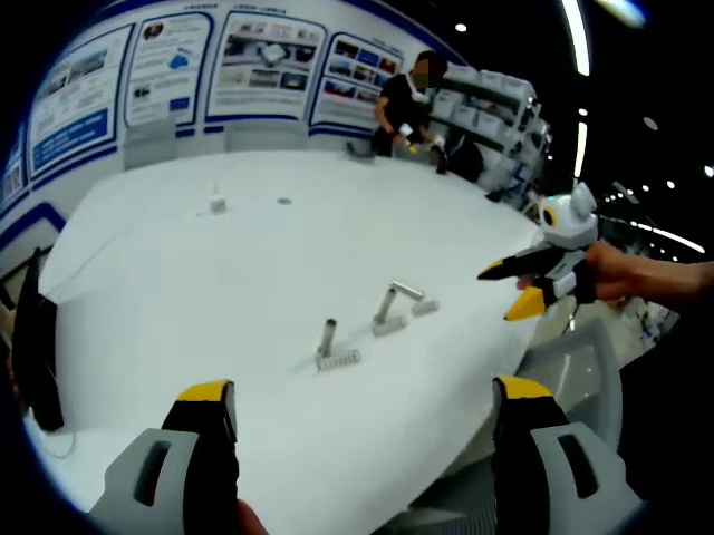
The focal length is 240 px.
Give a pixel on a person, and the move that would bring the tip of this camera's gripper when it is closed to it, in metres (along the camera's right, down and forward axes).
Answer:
[401, 95], offset (0.265, -1.236, 1.115)

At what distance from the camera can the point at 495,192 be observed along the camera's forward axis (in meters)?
1.361

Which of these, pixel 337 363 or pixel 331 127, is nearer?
pixel 337 363

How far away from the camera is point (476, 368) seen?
11.85 inches

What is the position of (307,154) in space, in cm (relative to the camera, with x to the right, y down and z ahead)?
(-25.2, -56.3, 100.5)

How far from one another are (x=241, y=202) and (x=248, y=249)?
0.649 ft

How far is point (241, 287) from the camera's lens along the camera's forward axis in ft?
1.024

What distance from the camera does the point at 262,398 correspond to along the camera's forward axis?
8.11 inches

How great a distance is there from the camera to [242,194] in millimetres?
535

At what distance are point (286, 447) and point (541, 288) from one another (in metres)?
0.296

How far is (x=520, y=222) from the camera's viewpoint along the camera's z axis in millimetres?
1182

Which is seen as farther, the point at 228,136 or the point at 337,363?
the point at 228,136

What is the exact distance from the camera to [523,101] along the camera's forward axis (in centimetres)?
137.2

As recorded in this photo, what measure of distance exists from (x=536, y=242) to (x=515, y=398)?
0.979 m

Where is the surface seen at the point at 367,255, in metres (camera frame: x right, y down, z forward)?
(0.014, -0.033, 0.454)

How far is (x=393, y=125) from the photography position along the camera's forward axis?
140.4 centimetres

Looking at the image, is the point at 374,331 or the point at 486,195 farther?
the point at 486,195

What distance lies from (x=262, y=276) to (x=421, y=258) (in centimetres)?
32.5
